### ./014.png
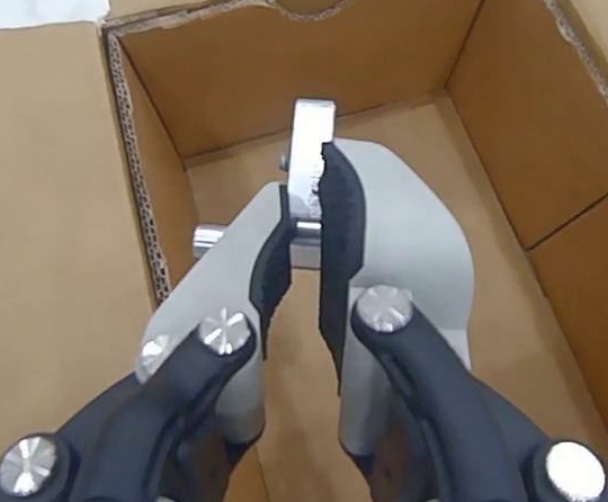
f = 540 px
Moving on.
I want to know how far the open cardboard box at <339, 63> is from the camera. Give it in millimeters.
340
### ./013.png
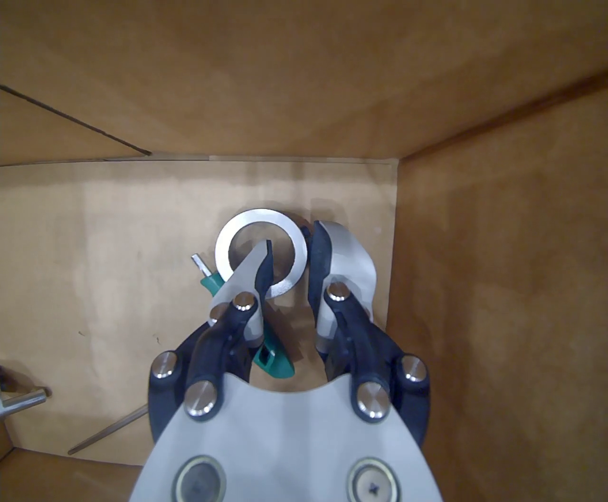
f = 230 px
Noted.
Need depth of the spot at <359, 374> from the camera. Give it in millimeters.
63
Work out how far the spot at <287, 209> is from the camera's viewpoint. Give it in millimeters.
135
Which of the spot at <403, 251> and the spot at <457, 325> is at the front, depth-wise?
spot at <457, 325>
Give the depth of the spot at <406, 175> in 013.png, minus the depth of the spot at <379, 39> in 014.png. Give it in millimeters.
-195
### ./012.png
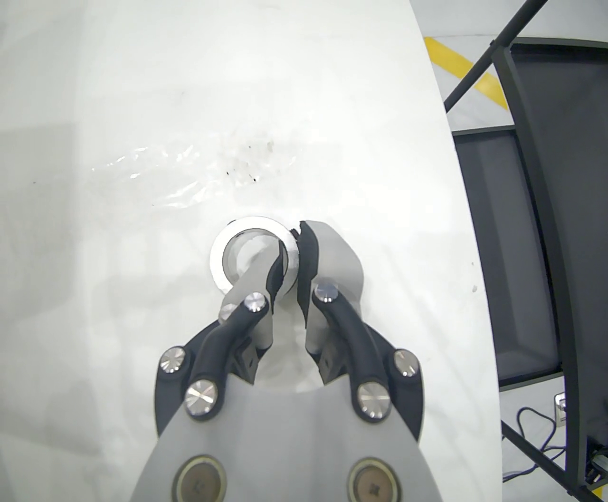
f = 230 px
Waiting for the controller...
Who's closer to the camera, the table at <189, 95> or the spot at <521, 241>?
table at <189, 95>
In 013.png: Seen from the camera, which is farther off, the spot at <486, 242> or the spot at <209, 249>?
spot at <209, 249>
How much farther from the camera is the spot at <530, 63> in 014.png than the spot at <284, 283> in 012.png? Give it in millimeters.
169
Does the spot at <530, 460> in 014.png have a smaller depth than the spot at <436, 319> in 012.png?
yes
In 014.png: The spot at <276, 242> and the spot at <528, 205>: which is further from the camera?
spot at <528, 205>
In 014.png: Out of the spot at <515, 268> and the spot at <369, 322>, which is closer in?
spot at <369, 322>
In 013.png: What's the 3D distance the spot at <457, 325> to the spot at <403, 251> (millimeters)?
50
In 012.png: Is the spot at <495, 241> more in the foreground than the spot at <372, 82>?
no
